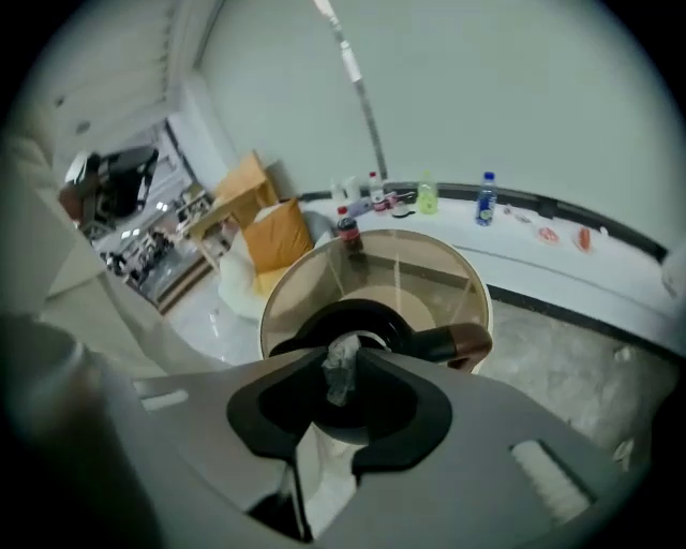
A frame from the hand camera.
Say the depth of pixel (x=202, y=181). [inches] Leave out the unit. 87.3
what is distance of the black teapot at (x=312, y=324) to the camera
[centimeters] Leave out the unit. 13.5
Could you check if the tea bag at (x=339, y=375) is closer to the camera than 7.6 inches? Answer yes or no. yes
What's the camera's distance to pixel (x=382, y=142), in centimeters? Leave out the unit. 67.5
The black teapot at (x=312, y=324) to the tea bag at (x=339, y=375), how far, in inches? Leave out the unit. 2.0
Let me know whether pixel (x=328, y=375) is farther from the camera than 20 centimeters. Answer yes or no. no
